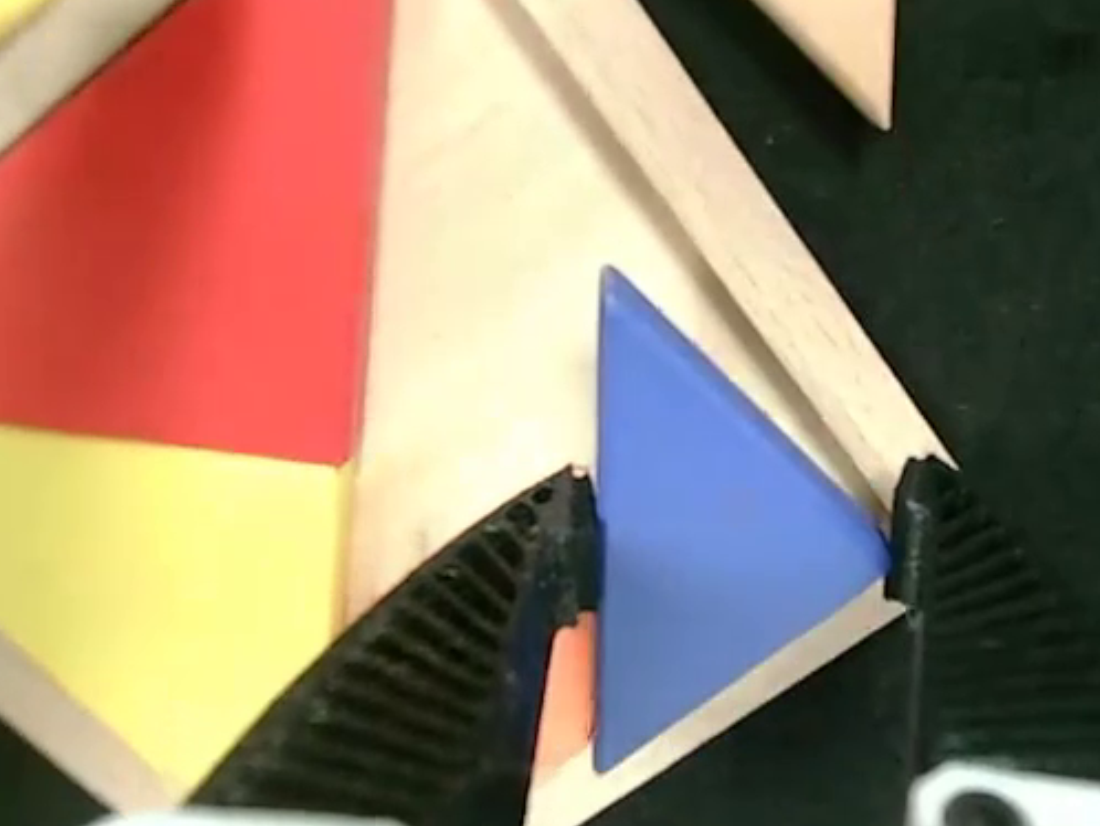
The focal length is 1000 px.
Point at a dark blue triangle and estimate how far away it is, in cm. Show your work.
Position in the image: (688, 568)
Opposite edges: (598, 520), (872, 521)
Size in pixels = sqrt((872 - 598)^2 + (521 - 520)^2) = 274 px
Real size ≈ 3.4 cm
Distance = focal length * real size / size in pixels = 1000 * 3.4 / 274 = 12.4 cm
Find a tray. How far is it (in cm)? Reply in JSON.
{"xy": [716, 186], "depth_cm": 12.4}
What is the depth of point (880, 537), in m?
0.125
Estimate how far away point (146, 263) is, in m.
0.120
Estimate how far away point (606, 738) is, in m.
0.130
